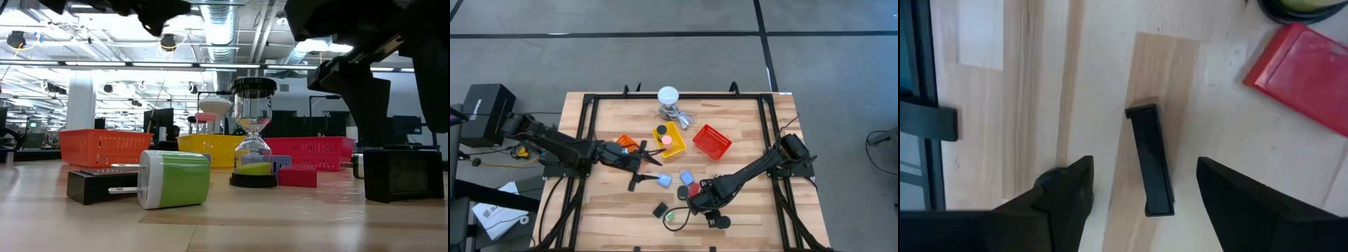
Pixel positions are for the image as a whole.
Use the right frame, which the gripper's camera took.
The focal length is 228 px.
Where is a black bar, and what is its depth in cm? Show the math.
Pixel: (1150, 160)
Opposite edges: (1140, 105), (1160, 216)
Size in pixels = sqrt((1160 - 1140)^2 + (216 - 105)^2) = 113 px
Actual size ≈ 6.0 cm
Distance from the camera = focal length * actual size / size in pixels = 228 * 6.0 / 113 = 12.1 cm
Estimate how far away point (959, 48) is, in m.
0.155
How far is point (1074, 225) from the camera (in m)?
0.079
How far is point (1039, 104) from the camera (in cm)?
15.5
